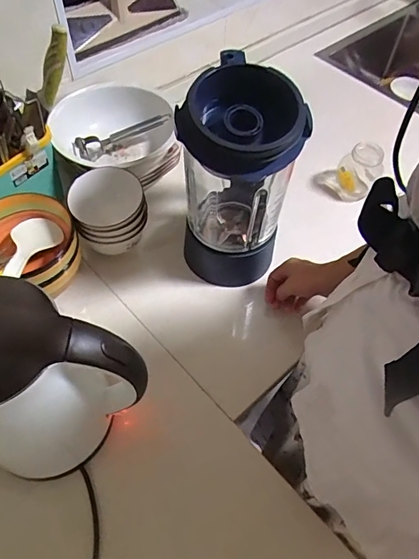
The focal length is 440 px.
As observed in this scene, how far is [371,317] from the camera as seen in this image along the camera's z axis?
31.4 cm

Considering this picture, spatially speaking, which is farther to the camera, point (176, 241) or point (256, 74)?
point (176, 241)

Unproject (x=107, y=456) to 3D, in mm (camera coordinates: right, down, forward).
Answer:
(-129, 224, 553)

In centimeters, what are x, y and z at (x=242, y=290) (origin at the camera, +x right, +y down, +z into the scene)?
(5.3, 1.7, 71.0)

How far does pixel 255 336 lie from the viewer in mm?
660

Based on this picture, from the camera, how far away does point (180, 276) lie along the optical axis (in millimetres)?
715

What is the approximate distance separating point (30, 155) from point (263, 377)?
1.593ft

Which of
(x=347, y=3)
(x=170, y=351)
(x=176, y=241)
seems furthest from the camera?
(x=347, y=3)

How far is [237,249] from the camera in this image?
0.645 meters

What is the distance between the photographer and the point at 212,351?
65.7 centimetres

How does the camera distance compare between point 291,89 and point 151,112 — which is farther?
point 151,112

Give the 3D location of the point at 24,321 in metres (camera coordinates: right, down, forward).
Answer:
(-0.164, 0.037, 0.387)

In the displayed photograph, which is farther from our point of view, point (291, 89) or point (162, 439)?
point (162, 439)

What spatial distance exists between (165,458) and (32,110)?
57.0cm

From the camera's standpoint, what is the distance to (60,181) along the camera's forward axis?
29.59 inches

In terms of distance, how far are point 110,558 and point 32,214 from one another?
48.5 cm

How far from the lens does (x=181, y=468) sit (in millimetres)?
566

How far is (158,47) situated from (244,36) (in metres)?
0.246

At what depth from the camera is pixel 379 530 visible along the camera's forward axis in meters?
0.423

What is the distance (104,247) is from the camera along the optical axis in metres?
0.687

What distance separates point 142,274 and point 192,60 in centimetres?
51.9

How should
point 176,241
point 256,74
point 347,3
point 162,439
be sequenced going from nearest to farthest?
point 256,74 < point 162,439 < point 176,241 < point 347,3

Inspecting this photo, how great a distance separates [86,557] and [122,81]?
771mm
